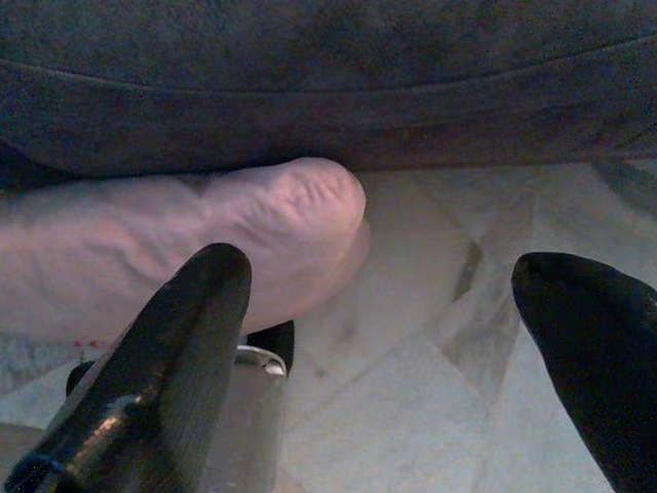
The spot at 93,320 vs the spot at 399,63: how much deeper into the scene is the first, in centimetres? 12.5 cm
Find the real distance, not the image one, between the spot at 365,120 and the spot at 343,252. Measure in centimetres. 11.5 cm
what is distance of the spot at 365,120 to the camera
Measure in centimetres. 29.7 cm
